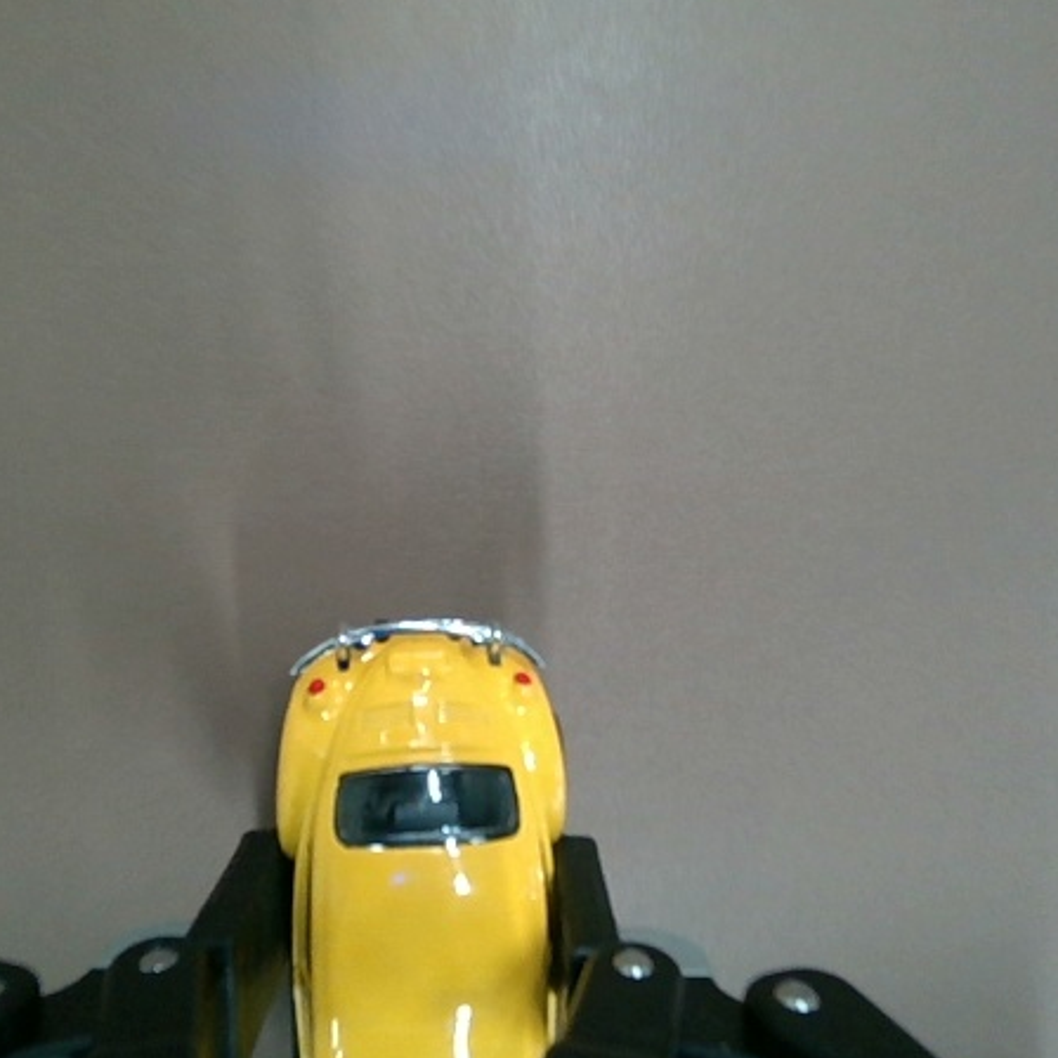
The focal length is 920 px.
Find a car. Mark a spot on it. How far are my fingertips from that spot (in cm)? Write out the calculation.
Where the fingertips would meet: at (424, 886), depth: about 16.4 cm
Car: at (419, 785), depth: about 14.0 cm
Forward = object depth - fingertip depth = 14.0 - 16.4 = -2.4 cm
Right of the fingertips: about 0.1 cm
Down from the fingertips: about -2.4 cm
Distance = sqrt(forward^2 + right^2 + down^2) = sqrt((-2.4)^2 + 0.1^2 + (-2.4)^2) = 3.4 cm
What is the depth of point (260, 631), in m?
0.182
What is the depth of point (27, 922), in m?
0.183
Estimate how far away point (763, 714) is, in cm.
19.6
